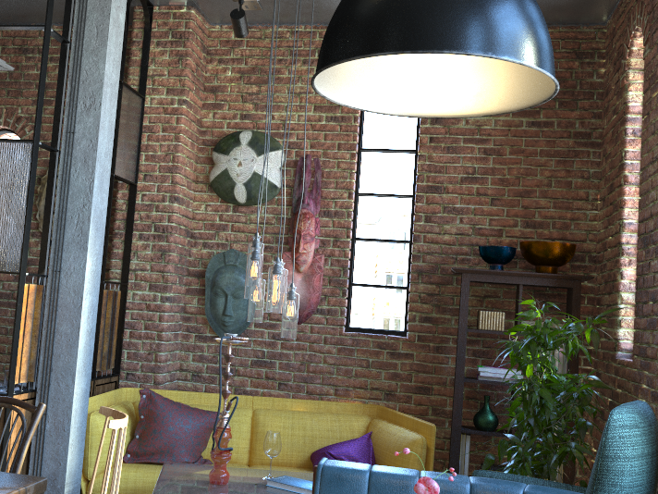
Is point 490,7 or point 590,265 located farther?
point 590,265

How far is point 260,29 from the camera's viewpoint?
571 cm

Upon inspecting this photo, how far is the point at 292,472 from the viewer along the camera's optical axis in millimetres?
4248

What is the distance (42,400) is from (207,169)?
215 cm

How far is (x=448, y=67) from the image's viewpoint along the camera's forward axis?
2037 millimetres

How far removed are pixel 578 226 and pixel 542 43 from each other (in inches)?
152

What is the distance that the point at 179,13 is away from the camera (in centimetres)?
541

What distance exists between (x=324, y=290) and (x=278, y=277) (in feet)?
5.35

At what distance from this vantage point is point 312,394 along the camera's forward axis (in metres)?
5.45

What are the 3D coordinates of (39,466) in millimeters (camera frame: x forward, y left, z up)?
(4085, 1480, -1125)

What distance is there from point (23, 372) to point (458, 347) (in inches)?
99.4

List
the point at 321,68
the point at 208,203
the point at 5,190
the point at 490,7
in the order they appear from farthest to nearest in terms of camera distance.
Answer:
the point at 208,203
the point at 5,190
the point at 321,68
the point at 490,7

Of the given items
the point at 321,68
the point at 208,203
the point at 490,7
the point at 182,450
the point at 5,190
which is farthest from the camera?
the point at 208,203

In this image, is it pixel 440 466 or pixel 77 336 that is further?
pixel 440 466

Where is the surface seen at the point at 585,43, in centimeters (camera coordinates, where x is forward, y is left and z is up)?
(540, -165, 132)

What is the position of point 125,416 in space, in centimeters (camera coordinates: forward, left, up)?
(248, 63, -52)

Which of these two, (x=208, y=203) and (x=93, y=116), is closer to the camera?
(x=93, y=116)

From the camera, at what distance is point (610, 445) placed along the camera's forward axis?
9.81 feet

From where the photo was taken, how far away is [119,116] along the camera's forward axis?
196 inches

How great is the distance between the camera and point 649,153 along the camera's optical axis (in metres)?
4.09

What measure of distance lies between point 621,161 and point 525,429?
5.39 feet

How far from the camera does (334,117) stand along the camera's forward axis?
5582 millimetres

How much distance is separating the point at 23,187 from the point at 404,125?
2698 millimetres
